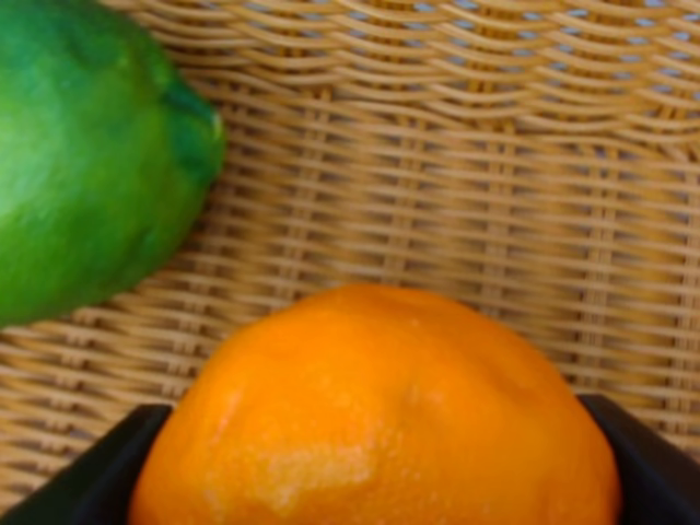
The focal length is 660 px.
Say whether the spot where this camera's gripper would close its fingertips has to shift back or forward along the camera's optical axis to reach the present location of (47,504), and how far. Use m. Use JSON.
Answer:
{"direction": "back", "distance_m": 0.026}

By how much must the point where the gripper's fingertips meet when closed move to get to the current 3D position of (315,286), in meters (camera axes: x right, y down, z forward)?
(-0.014, -0.025, 0.061)

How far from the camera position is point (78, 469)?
0.101 m

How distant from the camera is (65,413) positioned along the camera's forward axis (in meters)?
0.177

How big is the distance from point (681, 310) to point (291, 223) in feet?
0.358

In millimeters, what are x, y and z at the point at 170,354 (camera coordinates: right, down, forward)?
(-48, 24, 178)

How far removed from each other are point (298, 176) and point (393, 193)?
27mm

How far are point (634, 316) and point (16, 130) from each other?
155mm

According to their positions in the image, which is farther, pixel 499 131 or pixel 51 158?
pixel 499 131

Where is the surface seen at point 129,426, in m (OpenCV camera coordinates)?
(-0.038, 0.028, 0.115)

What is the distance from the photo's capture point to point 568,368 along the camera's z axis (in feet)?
0.590

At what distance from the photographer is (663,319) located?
0.182 m

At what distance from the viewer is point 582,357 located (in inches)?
7.10

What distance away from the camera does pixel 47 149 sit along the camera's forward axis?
0.117m

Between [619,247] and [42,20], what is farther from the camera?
[619,247]

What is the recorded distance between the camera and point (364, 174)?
0.184m

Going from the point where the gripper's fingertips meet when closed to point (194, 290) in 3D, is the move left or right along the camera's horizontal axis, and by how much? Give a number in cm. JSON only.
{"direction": "left", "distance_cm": 4.7}

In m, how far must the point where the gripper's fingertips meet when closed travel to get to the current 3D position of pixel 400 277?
0.068

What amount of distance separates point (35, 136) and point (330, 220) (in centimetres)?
8.4

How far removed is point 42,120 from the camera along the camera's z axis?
117mm

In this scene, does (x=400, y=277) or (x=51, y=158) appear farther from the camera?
(x=400, y=277)

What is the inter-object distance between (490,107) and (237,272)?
0.083m

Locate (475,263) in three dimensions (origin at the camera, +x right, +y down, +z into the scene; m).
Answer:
(0.035, -0.001, 0.182)

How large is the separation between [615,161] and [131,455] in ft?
0.477

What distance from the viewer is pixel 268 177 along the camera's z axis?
0.600ft
